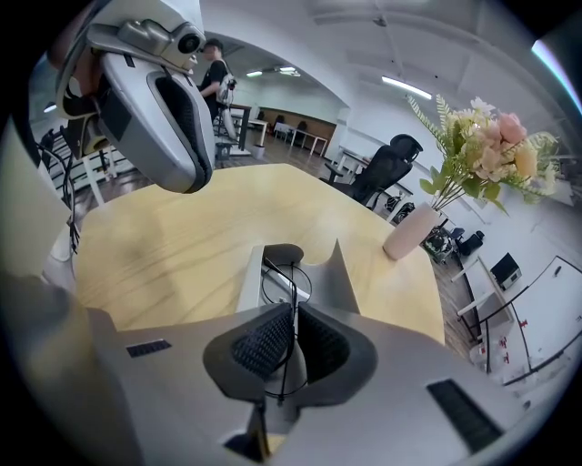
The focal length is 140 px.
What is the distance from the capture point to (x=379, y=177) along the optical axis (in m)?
1.023

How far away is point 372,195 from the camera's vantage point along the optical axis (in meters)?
1.157

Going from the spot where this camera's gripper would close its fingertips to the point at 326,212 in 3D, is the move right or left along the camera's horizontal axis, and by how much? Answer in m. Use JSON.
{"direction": "right", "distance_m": 0.081}

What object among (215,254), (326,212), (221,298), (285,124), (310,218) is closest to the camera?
(221,298)

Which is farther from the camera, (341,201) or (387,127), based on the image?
(387,127)

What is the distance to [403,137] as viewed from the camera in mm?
748

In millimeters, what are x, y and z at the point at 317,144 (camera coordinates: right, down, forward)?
(909, -3570, 4796)

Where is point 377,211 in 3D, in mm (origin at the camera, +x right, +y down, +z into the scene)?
(1868, -538, 2809)

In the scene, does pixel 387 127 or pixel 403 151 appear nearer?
pixel 403 151

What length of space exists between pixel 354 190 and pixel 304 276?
1.218 metres

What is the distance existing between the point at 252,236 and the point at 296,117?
6395mm

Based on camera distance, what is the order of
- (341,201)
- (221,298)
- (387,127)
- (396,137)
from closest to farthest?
(221,298) → (341,201) → (396,137) → (387,127)

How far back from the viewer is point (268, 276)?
0.151 meters

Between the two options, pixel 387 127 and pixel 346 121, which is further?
pixel 346 121

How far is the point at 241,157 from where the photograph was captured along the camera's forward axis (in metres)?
2.654

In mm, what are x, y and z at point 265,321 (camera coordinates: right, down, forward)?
(-17, 53, 76)

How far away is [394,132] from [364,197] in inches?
174.01

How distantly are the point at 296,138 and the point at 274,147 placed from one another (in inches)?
65.01

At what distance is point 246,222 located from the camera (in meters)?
0.211

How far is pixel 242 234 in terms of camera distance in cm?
19.0

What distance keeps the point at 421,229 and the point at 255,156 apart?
10.823 ft

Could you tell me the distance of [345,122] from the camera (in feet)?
12.833

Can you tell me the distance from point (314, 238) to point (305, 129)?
20.007ft

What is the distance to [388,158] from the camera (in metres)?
0.864

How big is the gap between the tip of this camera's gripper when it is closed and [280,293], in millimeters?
37

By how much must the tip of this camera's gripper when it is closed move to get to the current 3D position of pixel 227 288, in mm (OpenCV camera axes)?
(-62, 1, 23)

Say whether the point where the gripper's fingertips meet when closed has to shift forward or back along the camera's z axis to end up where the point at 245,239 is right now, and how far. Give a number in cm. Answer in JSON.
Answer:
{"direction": "forward", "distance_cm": 7.9}
